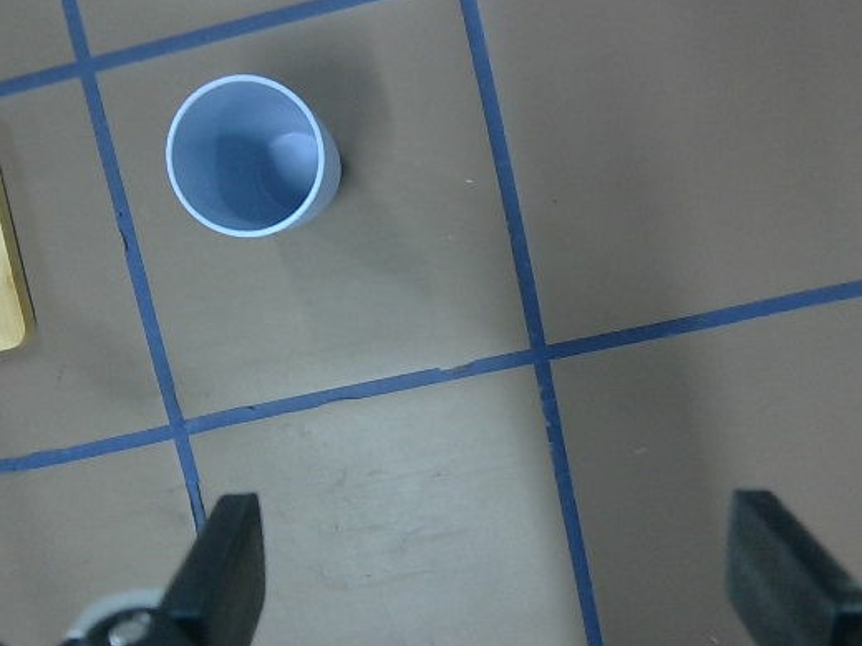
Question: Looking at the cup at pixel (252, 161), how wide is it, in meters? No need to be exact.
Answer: 0.08m

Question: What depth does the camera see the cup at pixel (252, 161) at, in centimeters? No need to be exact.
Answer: 47cm

